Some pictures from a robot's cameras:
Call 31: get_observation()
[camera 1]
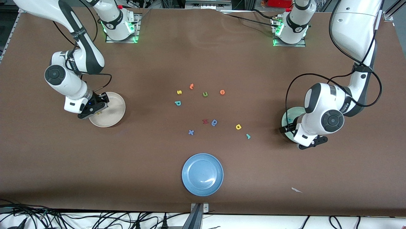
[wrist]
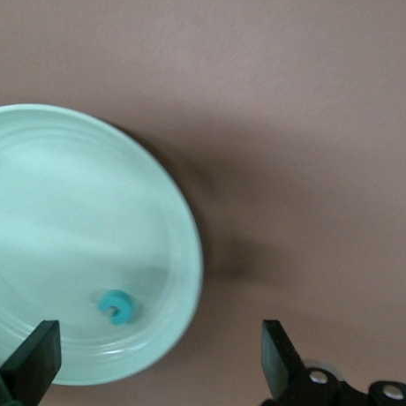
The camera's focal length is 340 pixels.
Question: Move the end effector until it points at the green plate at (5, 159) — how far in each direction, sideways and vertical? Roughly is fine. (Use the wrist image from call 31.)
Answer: Left: 4 inches, up: 3 inches

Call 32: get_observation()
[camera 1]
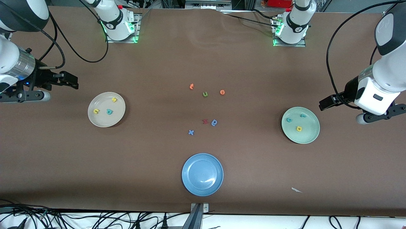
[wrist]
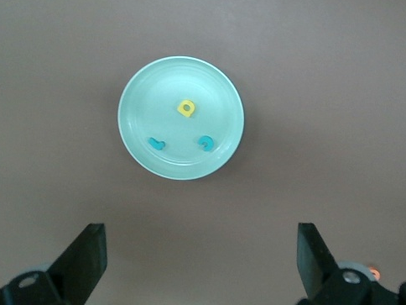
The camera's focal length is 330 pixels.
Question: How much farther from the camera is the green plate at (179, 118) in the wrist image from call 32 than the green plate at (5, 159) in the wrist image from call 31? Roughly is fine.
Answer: 12 inches

